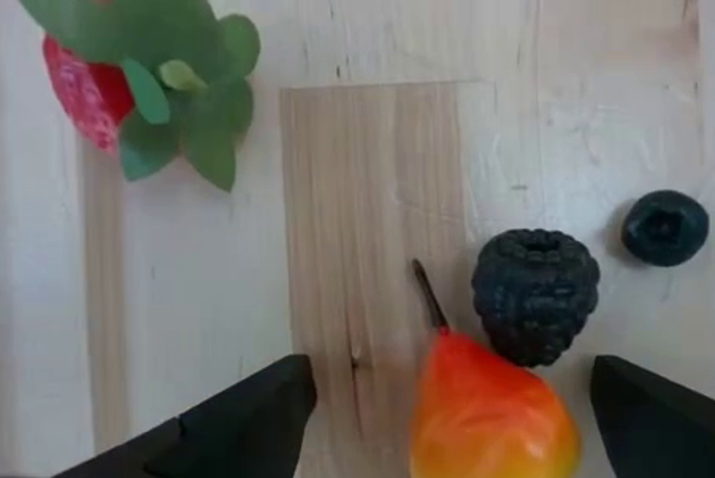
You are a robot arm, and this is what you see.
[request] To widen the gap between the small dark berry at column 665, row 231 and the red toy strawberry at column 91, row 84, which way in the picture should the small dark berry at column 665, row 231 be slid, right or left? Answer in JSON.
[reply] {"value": "right"}
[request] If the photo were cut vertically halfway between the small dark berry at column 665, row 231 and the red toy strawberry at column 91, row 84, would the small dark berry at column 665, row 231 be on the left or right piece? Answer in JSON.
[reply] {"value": "right"}
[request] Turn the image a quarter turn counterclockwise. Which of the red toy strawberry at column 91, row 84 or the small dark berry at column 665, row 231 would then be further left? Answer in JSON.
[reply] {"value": "the red toy strawberry"}
